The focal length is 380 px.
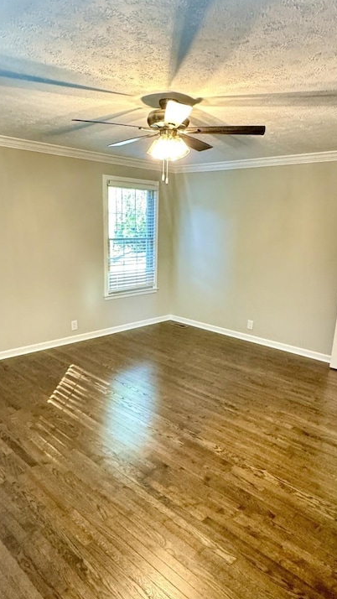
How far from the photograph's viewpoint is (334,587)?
1.68 metres

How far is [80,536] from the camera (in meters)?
1.91

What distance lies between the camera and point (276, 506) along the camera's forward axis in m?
2.18

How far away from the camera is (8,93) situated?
105 inches

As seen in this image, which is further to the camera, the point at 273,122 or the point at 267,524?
the point at 273,122

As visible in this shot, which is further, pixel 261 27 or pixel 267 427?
pixel 267 427

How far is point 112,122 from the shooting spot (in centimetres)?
334

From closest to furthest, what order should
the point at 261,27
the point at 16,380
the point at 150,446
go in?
the point at 261,27
the point at 150,446
the point at 16,380

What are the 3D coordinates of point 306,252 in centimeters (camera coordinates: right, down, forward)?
(167, -55, 465)

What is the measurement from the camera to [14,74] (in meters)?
2.33

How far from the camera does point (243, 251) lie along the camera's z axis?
5.25 meters

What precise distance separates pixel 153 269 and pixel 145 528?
431 cm

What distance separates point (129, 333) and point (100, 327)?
1.45 ft

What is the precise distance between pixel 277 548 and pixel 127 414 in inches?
64.1

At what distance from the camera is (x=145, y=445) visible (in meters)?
2.77

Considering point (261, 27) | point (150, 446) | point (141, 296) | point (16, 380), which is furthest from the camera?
point (141, 296)

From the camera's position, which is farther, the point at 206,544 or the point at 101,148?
the point at 101,148

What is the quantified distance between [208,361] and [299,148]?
2.55 m

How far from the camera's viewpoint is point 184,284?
19.9 ft

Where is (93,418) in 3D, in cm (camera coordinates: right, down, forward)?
(-63, 100, 309)

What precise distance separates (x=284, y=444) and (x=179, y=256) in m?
3.76

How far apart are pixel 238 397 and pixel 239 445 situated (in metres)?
0.83

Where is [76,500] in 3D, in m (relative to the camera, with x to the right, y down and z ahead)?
(-0.55, 1.21, 2.17)
